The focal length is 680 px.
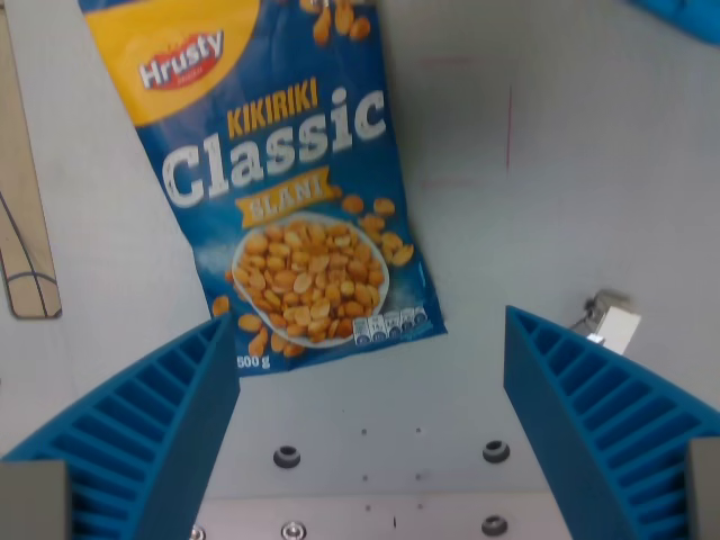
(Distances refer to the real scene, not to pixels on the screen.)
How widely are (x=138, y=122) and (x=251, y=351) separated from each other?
143 millimetres

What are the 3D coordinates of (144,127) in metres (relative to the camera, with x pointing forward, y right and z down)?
(0.349, -0.112, -0.076)

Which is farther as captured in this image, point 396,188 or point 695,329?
point 695,329

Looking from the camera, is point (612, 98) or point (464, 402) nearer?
point (612, 98)

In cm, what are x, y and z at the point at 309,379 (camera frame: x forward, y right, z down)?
(43.5, -3.4, 6.6)

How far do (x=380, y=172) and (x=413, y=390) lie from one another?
159 mm

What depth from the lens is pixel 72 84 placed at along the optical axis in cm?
36.7

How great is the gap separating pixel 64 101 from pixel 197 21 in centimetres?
9.6

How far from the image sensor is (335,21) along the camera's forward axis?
0.32 metres

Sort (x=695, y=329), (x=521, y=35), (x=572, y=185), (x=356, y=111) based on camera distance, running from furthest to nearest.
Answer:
(x=695, y=329) → (x=572, y=185) → (x=521, y=35) → (x=356, y=111)

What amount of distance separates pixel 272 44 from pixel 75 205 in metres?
0.15

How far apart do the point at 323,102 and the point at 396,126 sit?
0.06 meters

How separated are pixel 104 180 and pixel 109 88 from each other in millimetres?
52

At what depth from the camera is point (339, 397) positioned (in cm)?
44.0

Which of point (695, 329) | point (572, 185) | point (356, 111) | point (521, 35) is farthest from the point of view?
point (695, 329)

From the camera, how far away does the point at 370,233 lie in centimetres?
36.0

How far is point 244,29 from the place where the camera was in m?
0.33

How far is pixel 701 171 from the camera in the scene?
38.6 centimetres

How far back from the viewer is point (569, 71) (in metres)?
0.37

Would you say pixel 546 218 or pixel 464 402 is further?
pixel 464 402

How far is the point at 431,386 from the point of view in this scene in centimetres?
43.7

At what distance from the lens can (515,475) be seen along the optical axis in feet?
1.52

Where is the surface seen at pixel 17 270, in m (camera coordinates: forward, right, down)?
(0.409, -0.207, -0.004)
